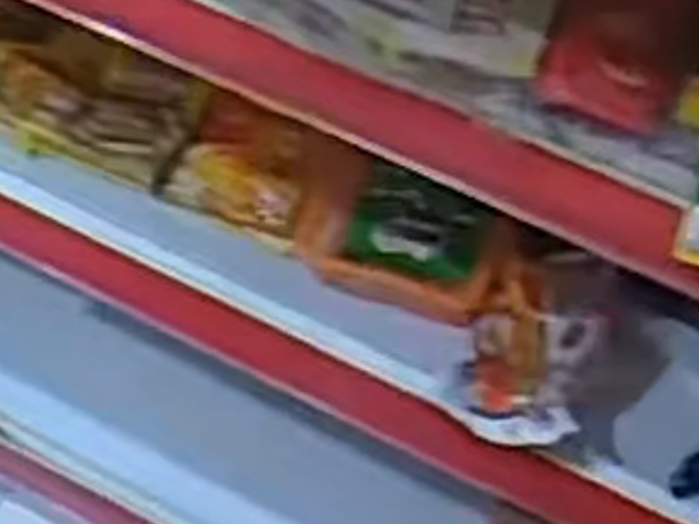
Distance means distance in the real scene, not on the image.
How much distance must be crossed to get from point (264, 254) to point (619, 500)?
295 mm

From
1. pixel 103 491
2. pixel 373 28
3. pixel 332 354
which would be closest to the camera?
pixel 373 28

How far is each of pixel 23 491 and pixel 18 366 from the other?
0.119 m

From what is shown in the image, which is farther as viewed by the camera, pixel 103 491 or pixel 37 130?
pixel 103 491

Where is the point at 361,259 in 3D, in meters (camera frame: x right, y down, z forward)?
(0.008, -0.002, 1.155)

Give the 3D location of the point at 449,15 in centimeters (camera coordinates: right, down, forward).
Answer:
(5.1, -12.6, 85.1)

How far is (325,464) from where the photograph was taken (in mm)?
1456

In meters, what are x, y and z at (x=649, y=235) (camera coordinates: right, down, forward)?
(0.150, -0.013, 0.843)

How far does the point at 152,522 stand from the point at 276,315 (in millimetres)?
417

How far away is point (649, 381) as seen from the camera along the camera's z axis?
3.620 feet

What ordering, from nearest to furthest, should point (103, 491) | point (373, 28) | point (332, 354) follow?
point (373, 28)
point (332, 354)
point (103, 491)

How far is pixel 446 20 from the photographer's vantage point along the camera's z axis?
2.793 ft

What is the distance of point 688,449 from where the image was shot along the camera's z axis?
3.547 ft

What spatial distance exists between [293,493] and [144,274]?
36.4 cm

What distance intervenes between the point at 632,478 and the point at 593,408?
2.09 inches

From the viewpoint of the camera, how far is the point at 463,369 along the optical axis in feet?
3.631

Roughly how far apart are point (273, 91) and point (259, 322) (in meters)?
0.288

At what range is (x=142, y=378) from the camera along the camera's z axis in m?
1.532

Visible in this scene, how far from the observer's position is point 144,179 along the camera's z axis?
1192mm

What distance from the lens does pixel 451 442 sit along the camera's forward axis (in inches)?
43.82

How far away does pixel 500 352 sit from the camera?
3.621 feet

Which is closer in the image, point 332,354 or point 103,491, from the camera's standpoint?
point 332,354
